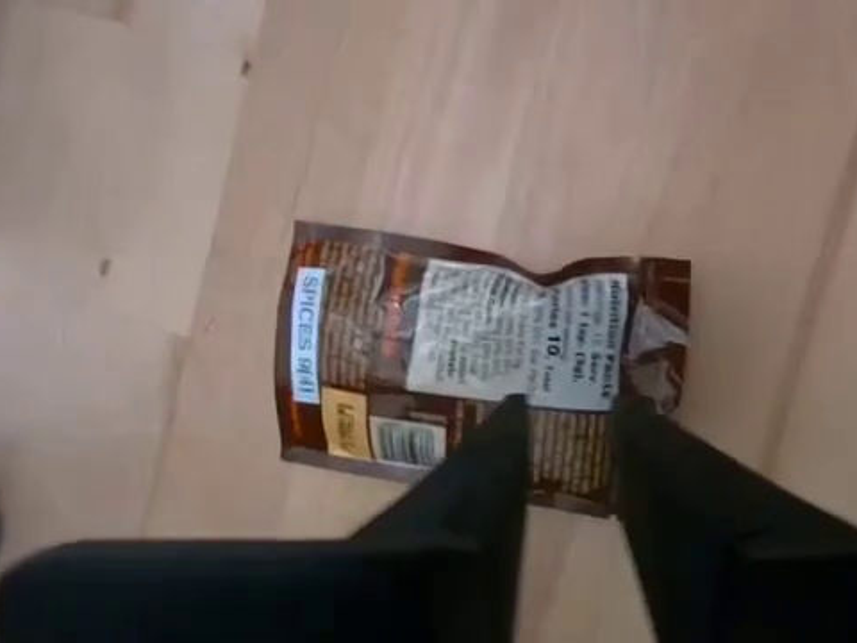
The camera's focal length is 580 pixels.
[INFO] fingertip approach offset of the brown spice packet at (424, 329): 6 cm.
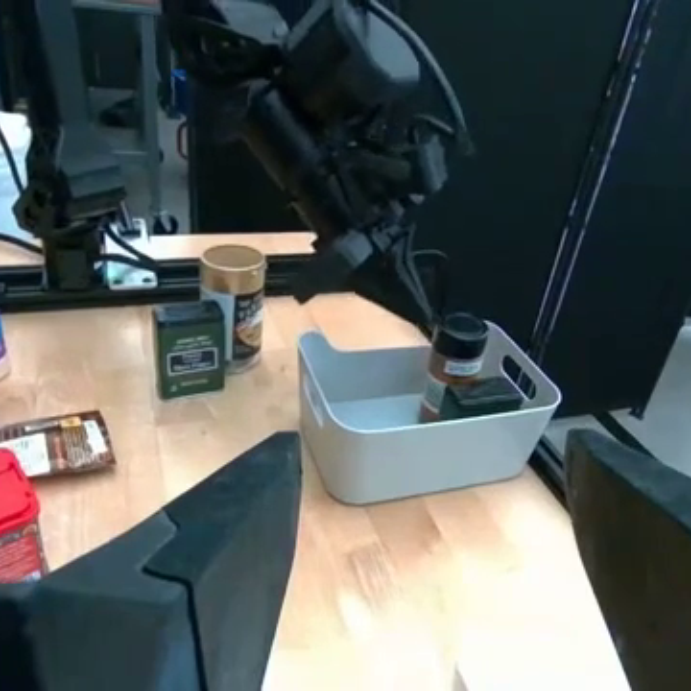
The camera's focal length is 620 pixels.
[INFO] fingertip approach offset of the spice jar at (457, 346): 37 cm.
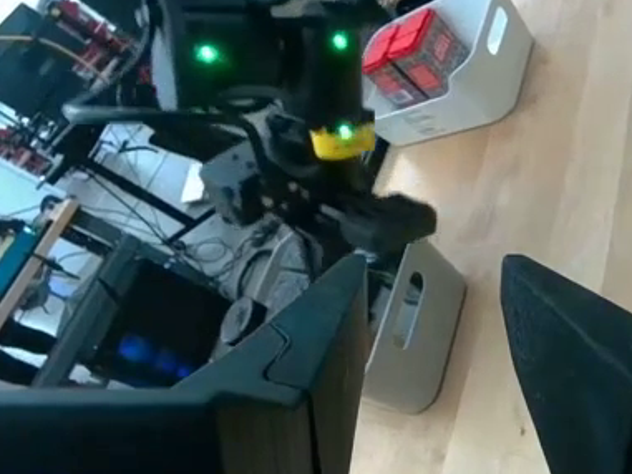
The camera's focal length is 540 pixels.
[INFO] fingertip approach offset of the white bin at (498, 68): 43 cm.
